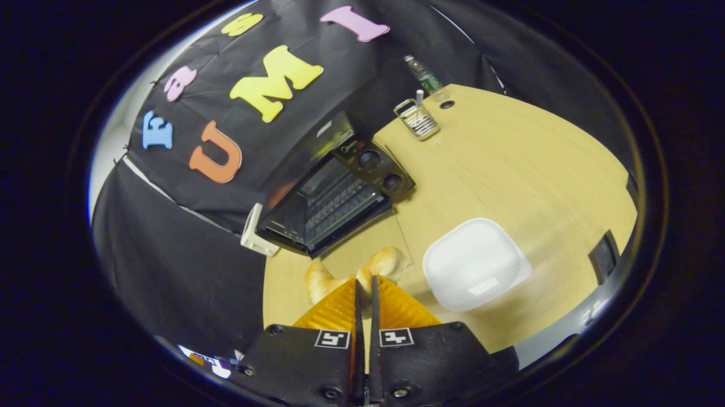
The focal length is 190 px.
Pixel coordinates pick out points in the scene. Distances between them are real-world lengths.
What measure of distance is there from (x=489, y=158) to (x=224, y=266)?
125.4 cm

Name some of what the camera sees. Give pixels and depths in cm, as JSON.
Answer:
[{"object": "open oven", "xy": [333, 200], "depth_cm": 50.0}, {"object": "croissant", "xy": [384, 262], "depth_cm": 14.6}, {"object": "plate", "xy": [475, 263], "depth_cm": 22.4}]

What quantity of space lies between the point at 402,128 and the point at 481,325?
0.62 m

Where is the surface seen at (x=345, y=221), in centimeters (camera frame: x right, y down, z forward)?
(-3.9, 4.7, 43.6)

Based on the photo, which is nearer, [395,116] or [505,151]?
[505,151]

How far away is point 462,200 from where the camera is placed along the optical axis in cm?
30.1

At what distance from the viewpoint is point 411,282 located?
0.28 meters

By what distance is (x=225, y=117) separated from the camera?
607mm

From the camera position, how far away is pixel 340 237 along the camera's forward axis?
0.44m

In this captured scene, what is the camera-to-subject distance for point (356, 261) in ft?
1.30

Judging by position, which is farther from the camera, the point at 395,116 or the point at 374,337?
the point at 395,116

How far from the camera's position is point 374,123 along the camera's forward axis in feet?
2.46

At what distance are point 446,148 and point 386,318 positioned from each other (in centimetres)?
42.1

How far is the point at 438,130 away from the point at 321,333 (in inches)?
20.65

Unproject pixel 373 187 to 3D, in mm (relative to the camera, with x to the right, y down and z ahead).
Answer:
(21, -37, 373)

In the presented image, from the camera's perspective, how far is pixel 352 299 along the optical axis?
0.11 m

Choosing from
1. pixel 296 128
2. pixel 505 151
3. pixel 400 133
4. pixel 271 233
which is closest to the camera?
pixel 505 151

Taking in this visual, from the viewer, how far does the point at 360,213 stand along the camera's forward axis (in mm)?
427
